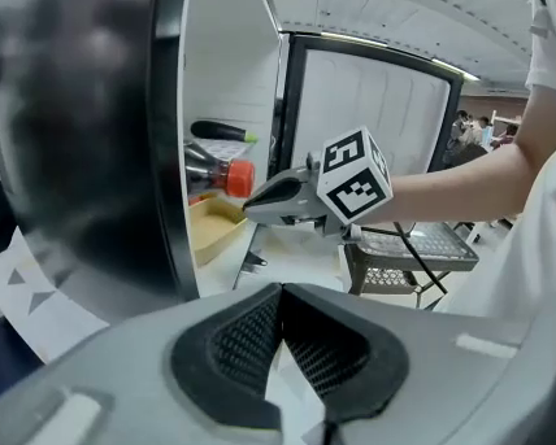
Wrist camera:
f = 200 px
Question: The spot at pixel x=187, y=280 and the spot at pixel x=315, y=184: which one is nearer to the camera?
Answer: the spot at pixel x=187, y=280

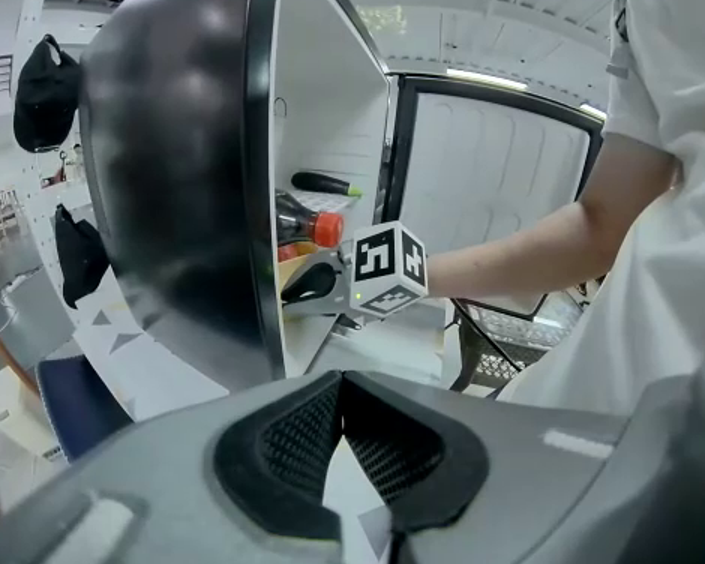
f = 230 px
Question: The spot at pixel x=210, y=146 and the spot at pixel x=275, y=299: which one is nearer to the camera?
Answer: the spot at pixel x=210, y=146

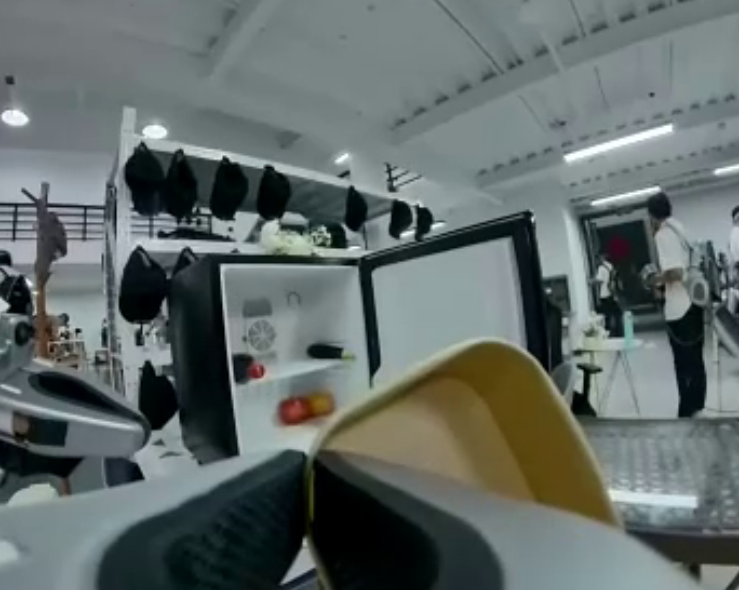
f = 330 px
Question: The spot at pixel x=565, y=428 and the spot at pixel x=208, y=422: which one is nearer to the camera?
Answer: the spot at pixel x=565, y=428

